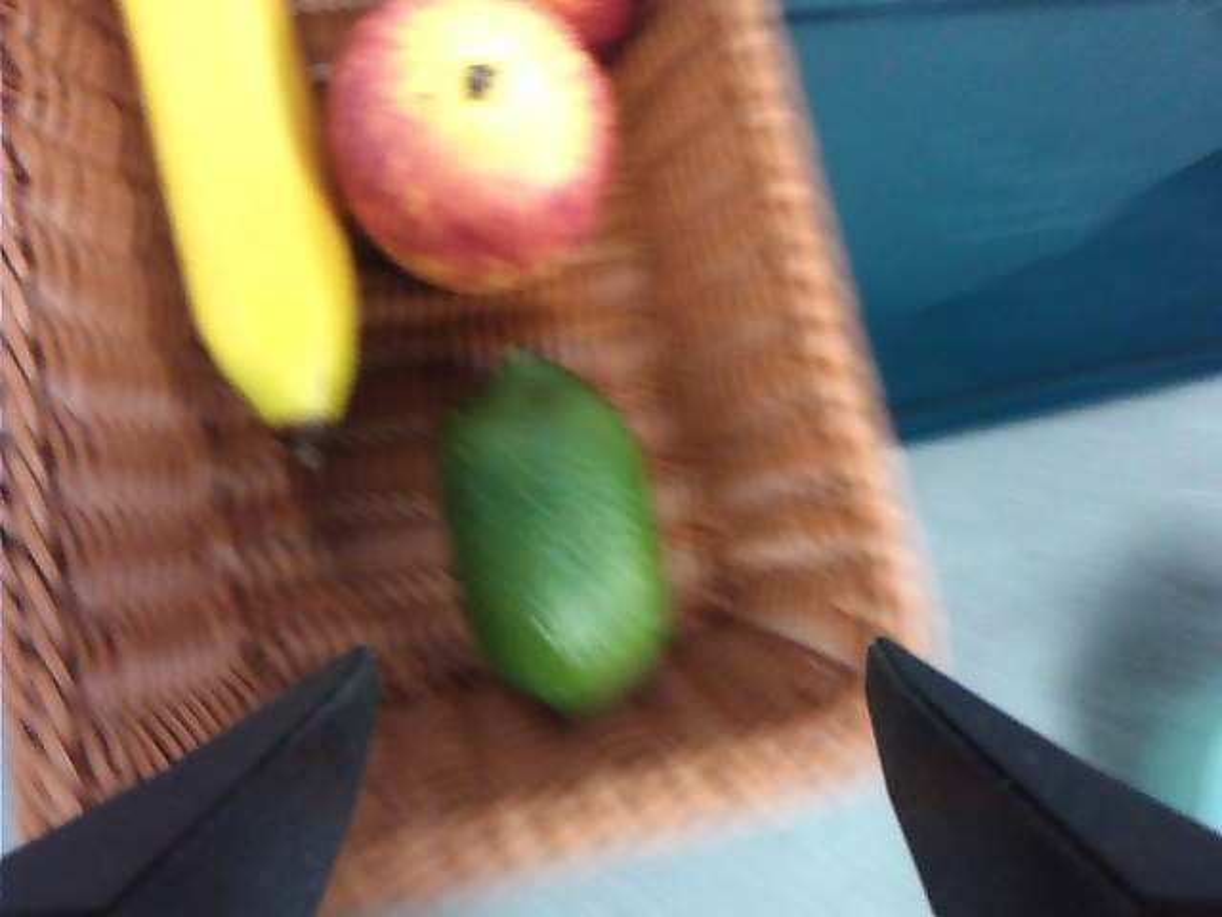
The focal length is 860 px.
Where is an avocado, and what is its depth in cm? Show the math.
Location: (556, 533)
Edges: (526, 354), (581, 711)
Size in pixels = sqrt((581 - 526)**2 + (711 - 354)**2) = 361 px
Actual size ~ 8.9 cm
Depth = focal length * actual size / size in pixels = 860 * 8.9 / 361 = 21.2 cm
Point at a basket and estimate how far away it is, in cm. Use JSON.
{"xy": [764, 480], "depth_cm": 23.9}
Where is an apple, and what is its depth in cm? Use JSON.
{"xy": [472, 136], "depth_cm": 19.8}
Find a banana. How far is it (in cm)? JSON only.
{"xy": [245, 201], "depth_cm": 20.6}
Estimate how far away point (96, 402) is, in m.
0.197
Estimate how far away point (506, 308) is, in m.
0.262
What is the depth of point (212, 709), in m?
0.215
